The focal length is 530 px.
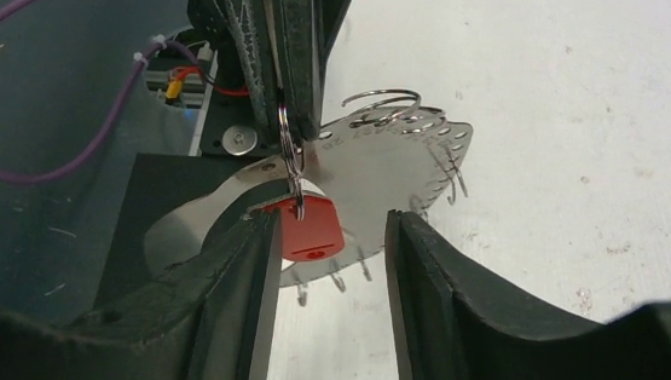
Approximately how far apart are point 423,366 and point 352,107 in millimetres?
382

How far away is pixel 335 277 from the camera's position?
0.395 metres

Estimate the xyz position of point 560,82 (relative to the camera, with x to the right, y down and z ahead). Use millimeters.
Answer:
(205, -98, 468)

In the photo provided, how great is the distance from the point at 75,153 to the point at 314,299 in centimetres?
24.4

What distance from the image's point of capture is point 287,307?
0.389 meters

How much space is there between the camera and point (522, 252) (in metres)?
0.402

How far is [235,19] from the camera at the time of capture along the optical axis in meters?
0.119

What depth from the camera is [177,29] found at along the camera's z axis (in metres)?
0.506

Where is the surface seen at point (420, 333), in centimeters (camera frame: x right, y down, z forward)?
(1.6, 2.7, 10.0)

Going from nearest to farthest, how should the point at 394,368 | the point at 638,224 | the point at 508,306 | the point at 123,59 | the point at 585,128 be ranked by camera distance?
the point at 508,306 → the point at 394,368 → the point at 638,224 → the point at 585,128 → the point at 123,59

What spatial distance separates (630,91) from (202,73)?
1.266ft

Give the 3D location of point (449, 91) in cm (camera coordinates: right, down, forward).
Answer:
(10.3, -8.9, 46.8)

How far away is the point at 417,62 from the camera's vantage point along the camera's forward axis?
482 millimetres

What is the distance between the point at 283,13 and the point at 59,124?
41.8 centimetres

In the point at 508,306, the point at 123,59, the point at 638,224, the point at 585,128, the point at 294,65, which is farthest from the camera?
the point at 123,59

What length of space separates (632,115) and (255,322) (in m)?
0.444

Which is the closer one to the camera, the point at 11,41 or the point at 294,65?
the point at 294,65

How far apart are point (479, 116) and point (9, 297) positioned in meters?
0.401

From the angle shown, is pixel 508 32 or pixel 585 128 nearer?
pixel 585 128

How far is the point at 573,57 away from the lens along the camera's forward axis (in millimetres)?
479

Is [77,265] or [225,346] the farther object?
[77,265]

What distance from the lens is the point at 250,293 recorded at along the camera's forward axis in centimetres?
11.2

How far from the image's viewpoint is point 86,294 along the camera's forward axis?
398 millimetres
